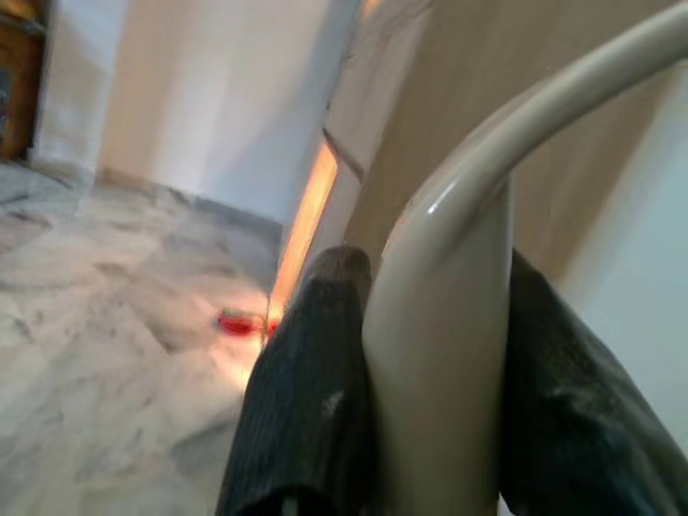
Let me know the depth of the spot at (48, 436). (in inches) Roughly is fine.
39 inches.
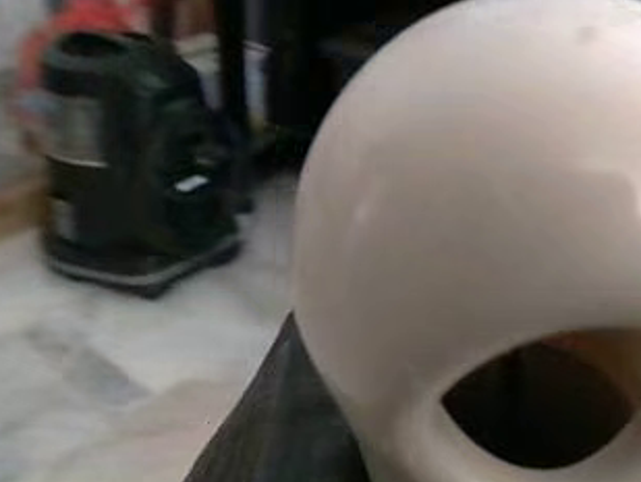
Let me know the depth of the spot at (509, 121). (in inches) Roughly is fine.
2 inches.
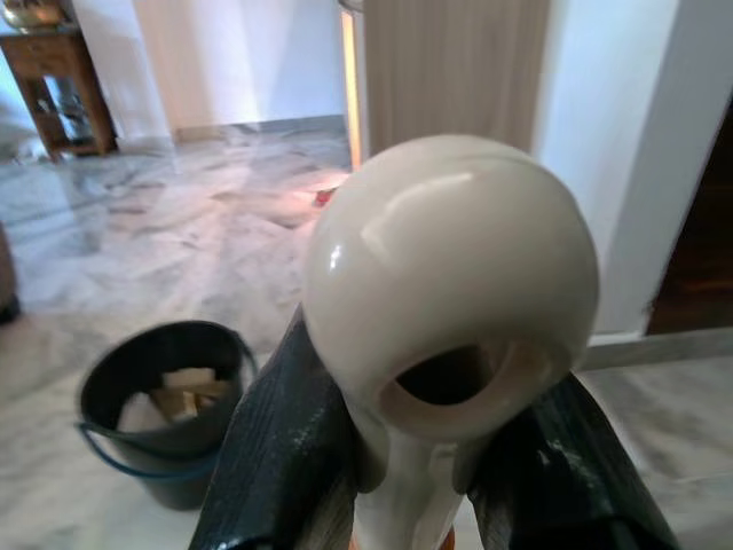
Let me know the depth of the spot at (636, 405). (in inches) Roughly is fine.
41 inches.
